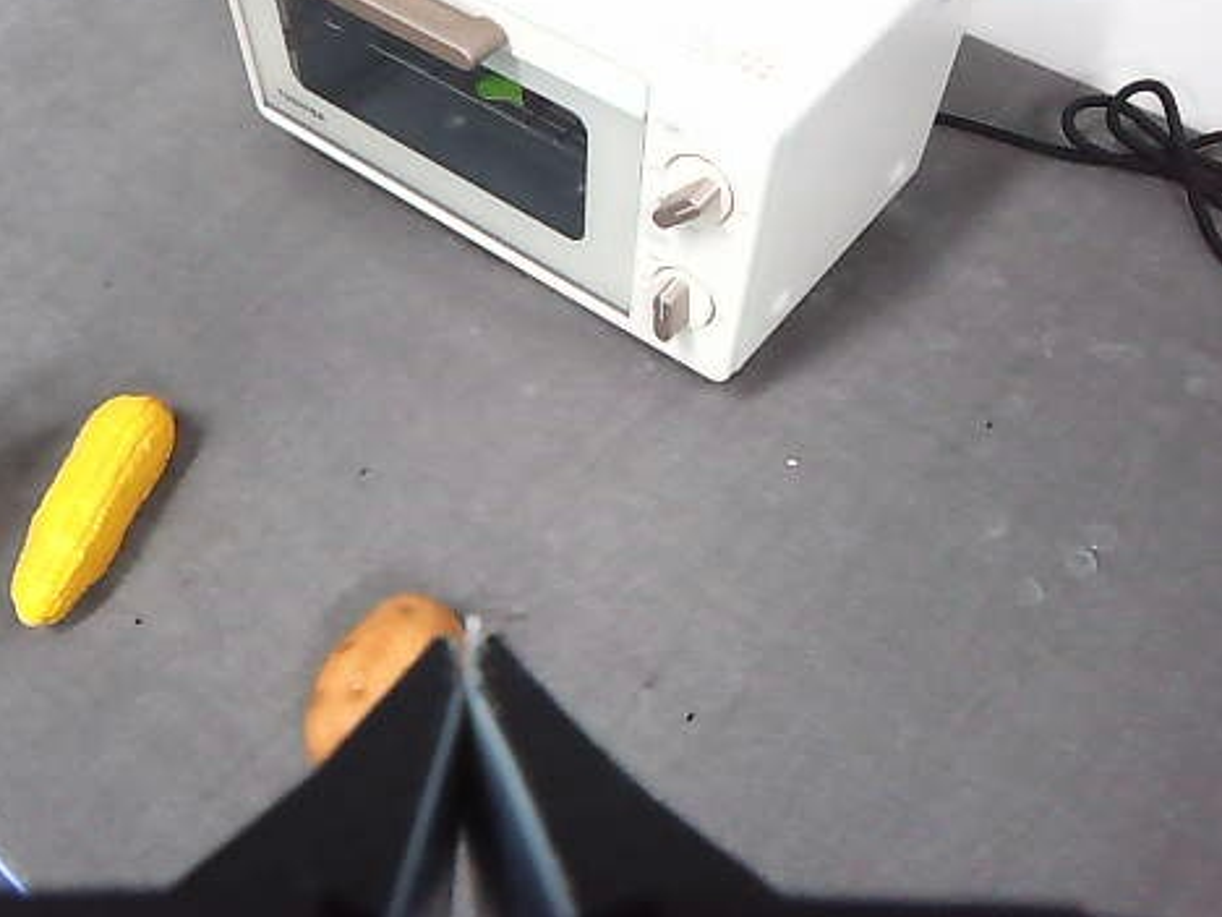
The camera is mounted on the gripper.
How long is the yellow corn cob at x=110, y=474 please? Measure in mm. It comes to about 129 mm.
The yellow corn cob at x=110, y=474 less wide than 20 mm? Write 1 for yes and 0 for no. 0
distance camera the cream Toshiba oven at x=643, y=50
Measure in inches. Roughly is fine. It's 20 in away.
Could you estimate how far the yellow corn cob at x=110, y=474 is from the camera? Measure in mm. Around 601 mm.
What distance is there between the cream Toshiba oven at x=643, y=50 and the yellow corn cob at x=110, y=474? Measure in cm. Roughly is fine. Best guess: 33 cm.
